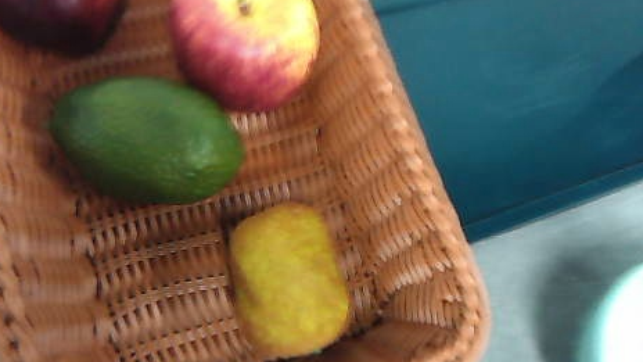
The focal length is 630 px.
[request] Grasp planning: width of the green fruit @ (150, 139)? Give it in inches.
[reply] about 2.1 inches
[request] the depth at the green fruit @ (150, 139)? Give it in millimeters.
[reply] about 272 millimeters
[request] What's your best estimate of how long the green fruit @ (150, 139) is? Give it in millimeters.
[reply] about 78 millimeters
